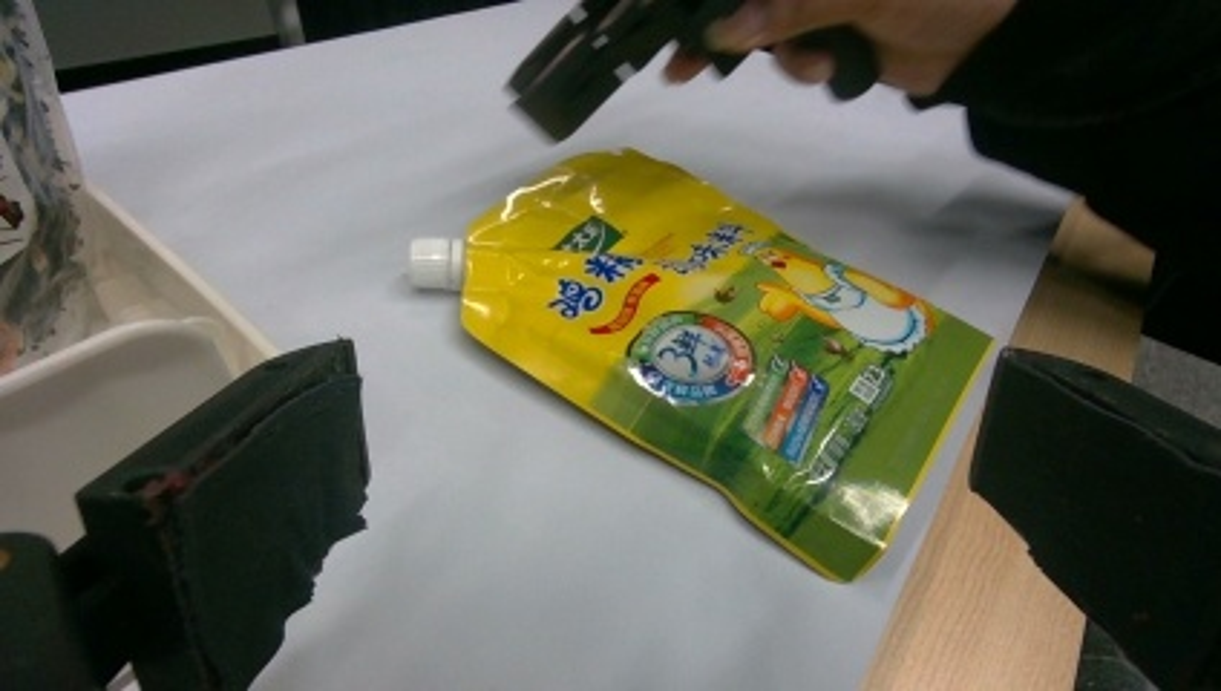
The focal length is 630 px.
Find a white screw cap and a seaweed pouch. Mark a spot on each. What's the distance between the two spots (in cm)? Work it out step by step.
White screw cap: at (439, 251), depth ≈ 24.3 cm
Seaweed pouch: at (770, 367), depth ≈ 20.4 cm
Difference across the image ≈ 12.6 cm
Depth difference = 24.3 − 20.4 = 3.9 cm
Distance = √(difference across the image² + depth difference²) = √(12.6² + 3.9²) = 13.2 cm
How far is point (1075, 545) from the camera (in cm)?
7.3
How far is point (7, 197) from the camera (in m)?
0.159
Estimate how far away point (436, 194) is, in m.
0.316
